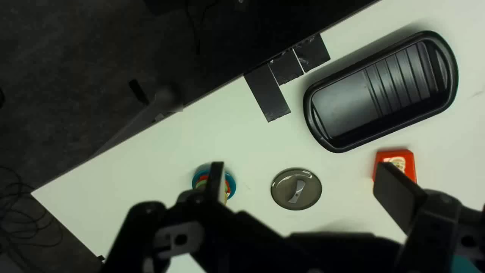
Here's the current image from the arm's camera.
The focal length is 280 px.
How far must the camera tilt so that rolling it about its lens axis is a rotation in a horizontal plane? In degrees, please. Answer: 27
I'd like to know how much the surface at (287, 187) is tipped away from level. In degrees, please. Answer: 2
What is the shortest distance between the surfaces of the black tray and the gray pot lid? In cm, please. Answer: 8.1
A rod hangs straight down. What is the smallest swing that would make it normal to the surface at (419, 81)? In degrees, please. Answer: 1
